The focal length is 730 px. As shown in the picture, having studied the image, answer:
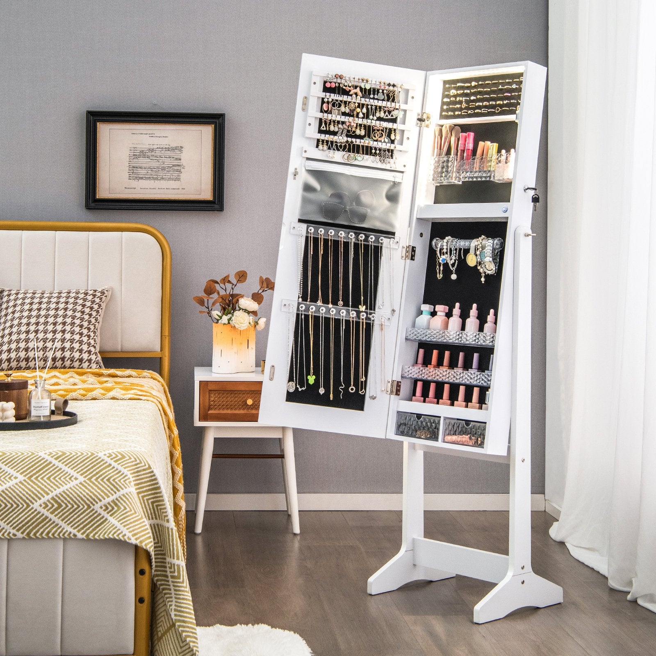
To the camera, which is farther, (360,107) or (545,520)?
(545,520)

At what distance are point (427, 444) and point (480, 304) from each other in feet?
1.72

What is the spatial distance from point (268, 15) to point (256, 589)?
2.66m

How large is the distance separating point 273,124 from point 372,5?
2.53 ft

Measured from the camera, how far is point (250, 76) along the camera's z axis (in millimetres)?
3586

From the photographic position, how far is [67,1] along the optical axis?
3494mm

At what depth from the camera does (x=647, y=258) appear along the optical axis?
2586mm

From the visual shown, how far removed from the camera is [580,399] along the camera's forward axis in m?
3.19

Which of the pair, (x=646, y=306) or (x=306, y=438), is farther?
(x=306, y=438)

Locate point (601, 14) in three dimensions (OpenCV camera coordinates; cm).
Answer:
(113, -130, 301)

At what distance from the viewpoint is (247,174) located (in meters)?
3.61

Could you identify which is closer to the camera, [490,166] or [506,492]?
[490,166]

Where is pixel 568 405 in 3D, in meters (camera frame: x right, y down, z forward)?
(1.13, 0.37, 3.42)

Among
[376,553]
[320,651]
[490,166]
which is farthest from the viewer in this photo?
[376,553]

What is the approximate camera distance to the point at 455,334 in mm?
2500

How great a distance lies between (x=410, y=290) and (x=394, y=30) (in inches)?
67.3

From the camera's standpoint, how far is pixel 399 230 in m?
2.54

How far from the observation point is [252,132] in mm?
3600

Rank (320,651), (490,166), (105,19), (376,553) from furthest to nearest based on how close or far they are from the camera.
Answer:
(105,19), (376,553), (490,166), (320,651)

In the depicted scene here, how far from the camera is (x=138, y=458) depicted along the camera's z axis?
173 cm

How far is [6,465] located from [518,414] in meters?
1.55

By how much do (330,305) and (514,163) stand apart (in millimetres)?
783

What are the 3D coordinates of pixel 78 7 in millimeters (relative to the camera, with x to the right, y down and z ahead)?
(-1202, -1542, 3502)
